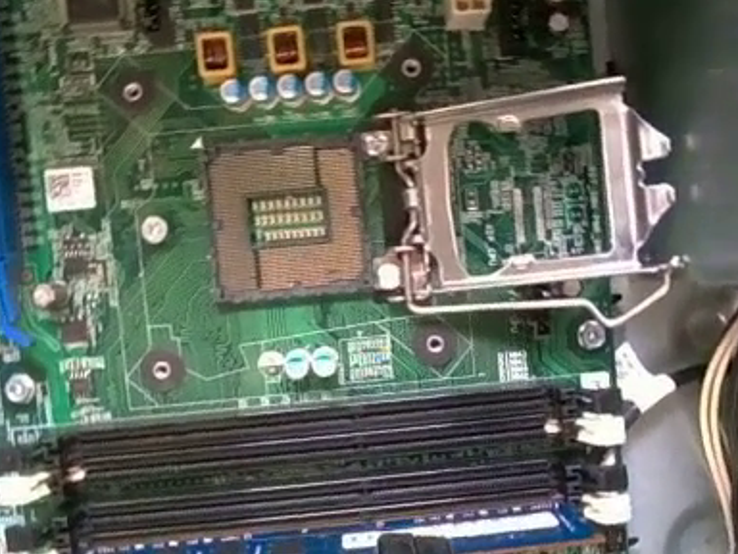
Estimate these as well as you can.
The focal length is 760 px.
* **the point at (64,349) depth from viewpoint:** 20 centimeters.
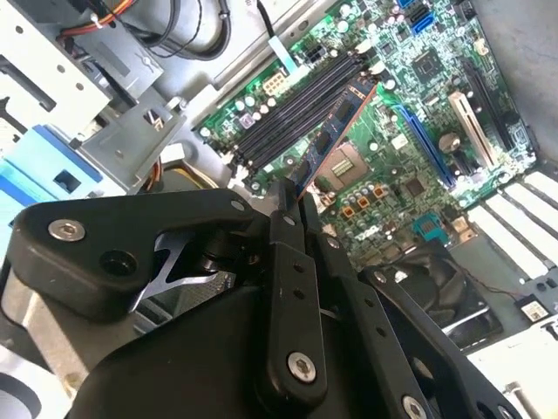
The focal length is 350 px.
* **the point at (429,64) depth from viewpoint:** 30 centimeters.
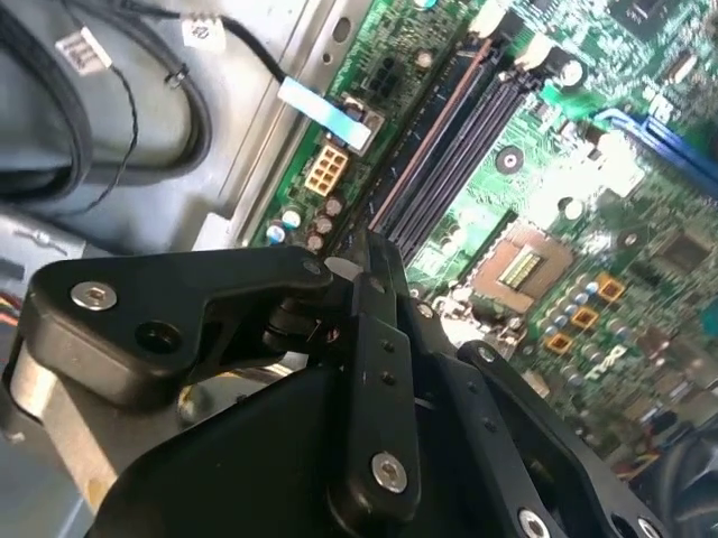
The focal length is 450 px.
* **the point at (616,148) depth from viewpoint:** 19 centimeters.
